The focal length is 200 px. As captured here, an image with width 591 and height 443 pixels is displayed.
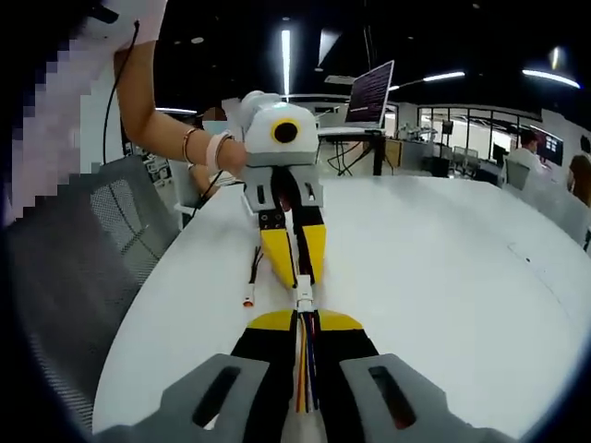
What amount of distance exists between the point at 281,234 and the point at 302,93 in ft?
21.92

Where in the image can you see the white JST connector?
(304, 294)

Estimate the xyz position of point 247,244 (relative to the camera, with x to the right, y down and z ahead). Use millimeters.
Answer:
(-75, 28, 268)

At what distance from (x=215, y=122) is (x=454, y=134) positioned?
241.28 inches

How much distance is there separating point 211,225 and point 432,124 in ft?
22.72

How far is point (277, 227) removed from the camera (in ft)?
0.53

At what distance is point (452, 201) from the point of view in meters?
0.39

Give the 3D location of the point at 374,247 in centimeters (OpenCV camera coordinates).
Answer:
(9.8, 3.1, 24.6)

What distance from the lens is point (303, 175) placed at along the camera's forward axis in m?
0.20

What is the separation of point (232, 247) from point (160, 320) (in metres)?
0.14

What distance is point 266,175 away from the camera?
197 millimetres

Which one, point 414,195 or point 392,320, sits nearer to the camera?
point 392,320

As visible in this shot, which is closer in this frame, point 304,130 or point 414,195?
point 304,130

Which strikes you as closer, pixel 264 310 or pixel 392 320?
pixel 392 320

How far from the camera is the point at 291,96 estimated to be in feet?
17.49

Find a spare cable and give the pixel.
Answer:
(251, 277)

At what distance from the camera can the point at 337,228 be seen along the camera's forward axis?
29.8 centimetres

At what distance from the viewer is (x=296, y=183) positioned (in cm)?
19.4

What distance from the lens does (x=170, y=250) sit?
256mm
